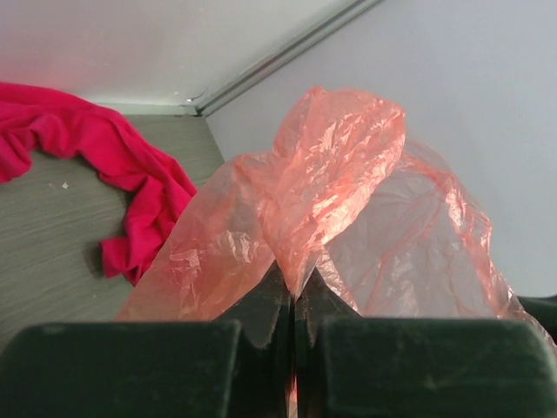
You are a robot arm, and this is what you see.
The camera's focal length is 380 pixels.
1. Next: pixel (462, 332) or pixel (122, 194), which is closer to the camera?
Pixel (462, 332).
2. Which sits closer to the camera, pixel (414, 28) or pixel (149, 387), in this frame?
Pixel (149, 387).
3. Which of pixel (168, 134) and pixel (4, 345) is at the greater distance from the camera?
Pixel (168, 134).
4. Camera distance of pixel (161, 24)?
21.0 inches.
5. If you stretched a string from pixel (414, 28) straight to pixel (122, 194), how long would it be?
23.8 inches.
